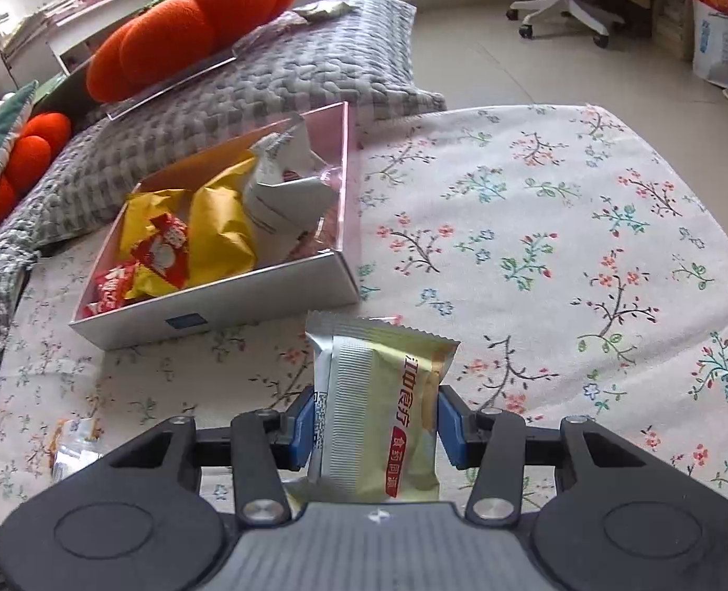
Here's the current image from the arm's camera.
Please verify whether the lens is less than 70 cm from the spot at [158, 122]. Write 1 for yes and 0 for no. 1
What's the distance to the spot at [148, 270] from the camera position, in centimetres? 27.3
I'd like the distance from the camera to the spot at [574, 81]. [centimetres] 97.4
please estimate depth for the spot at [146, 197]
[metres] 0.330
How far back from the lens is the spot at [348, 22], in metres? 0.479
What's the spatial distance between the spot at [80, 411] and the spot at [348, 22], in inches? 23.4
